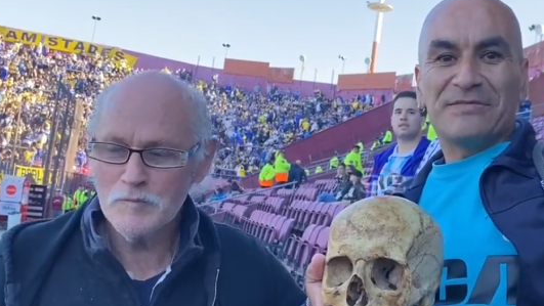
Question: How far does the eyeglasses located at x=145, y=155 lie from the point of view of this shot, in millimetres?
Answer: About 1066 millimetres.

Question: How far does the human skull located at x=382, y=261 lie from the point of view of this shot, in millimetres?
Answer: About 883 millimetres.

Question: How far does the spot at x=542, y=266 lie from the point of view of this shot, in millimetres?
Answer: About 867 millimetres.

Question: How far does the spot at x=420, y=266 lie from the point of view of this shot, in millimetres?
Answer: About 846 millimetres.

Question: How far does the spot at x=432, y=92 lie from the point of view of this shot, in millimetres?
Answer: About 991 millimetres.

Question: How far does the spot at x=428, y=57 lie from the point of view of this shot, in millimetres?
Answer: About 996 millimetres.

